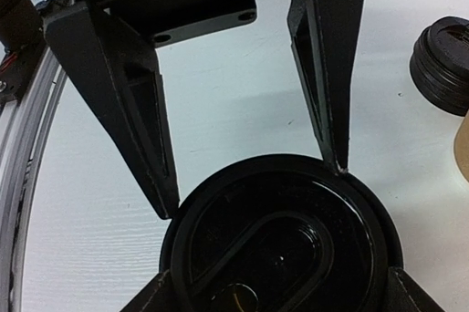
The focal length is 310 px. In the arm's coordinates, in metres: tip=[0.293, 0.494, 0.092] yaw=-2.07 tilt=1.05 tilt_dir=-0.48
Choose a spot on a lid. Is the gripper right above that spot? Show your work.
Lid: at (278, 258)
Where the gripper would land: (280, 291)
Offset right in the picture: about -0.001 m
Offset up in the picture: about 0.012 m
Picture right, in the arm's axes = (cos(yaw), sin(yaw)) = (cos(-2.07), sin(-2.07)) = (-0.479, -0.878)
Picture up, in the arm's axes = (-sin(yaw), cos(yaw)) = (0.878, -0.479)
Move = offset right * picture right + offset up * picture up = -0.001 * (-0.479, -0.878) + 0.012 * (0.878, -0.479) = (0.011, -0.005) m
Goal = tip + move = (0.293, 0.494) + (0.011, -0.005) = (0.304, 0.489) m
Distance to move = sqrt(0.011^2 + (-0.005)^2) = 0.012 m
Lined up (within 0.02 m)? 0.012 < 0.02, so yes
